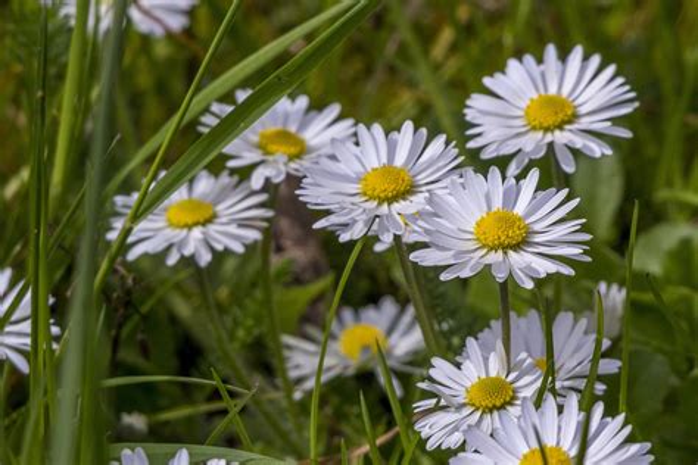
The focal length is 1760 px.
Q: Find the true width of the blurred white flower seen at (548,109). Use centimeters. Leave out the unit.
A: 2.6
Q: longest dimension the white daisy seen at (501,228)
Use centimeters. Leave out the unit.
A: 2.2
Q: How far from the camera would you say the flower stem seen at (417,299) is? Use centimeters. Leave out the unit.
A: 24.0
